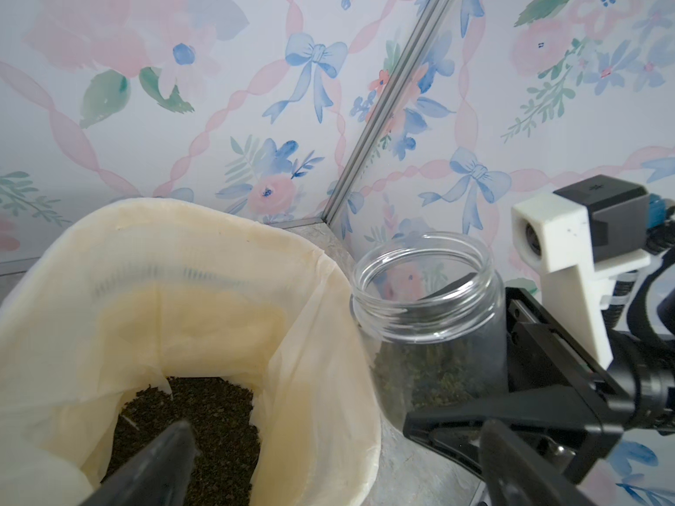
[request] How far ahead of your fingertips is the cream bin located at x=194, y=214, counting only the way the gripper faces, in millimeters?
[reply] 214 millimeters
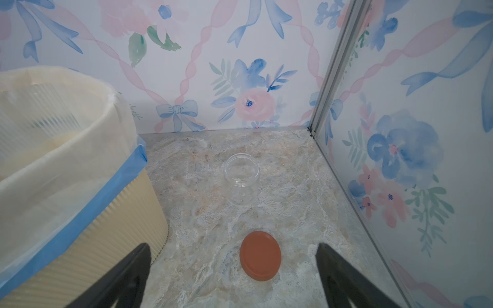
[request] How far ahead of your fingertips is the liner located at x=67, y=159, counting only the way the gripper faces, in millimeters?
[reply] 62 millimeters
